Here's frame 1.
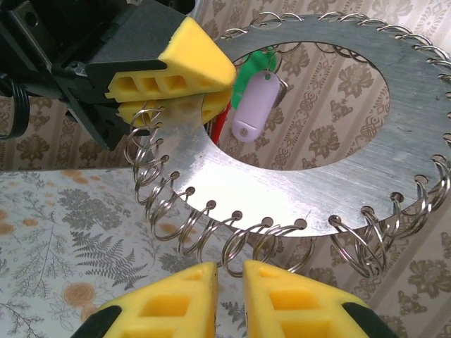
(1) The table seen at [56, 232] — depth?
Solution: Close to 46.6 cm.
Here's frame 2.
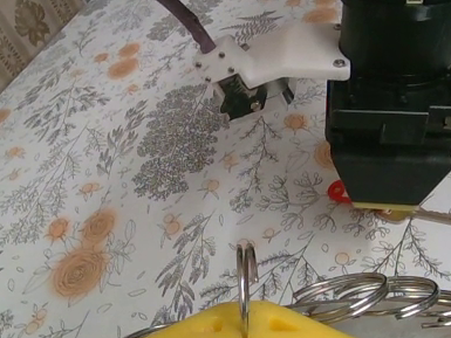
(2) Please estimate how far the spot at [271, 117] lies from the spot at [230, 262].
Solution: Roughly 15.1 cm in a straight line.
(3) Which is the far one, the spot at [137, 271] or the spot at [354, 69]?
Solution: The spot at [137, 271] is further away.
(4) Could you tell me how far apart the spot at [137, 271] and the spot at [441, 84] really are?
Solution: I'd say 23.5 cm.
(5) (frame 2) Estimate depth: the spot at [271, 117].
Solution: It's roughly 41.1 cm from the lens.
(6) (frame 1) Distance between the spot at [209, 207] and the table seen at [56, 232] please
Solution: 46.9 cm or so.
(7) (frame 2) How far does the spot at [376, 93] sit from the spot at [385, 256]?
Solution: That's roughly 12.4 cm.
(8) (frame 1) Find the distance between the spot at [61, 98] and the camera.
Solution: It's 15.6 cm away.
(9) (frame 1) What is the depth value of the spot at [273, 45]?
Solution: Approximately 15.5 cm.
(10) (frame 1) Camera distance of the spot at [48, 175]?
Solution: That's 60.9 cm.
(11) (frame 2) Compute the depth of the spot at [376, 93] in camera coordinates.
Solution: 20.7 cm, roughly.
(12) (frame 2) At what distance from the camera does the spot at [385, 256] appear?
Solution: That's 28.6 cm.
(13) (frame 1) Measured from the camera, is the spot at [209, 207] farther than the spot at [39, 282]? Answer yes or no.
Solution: no
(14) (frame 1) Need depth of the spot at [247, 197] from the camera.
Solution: Close to 10.4 cm.
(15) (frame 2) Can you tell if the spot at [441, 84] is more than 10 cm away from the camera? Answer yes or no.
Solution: yes
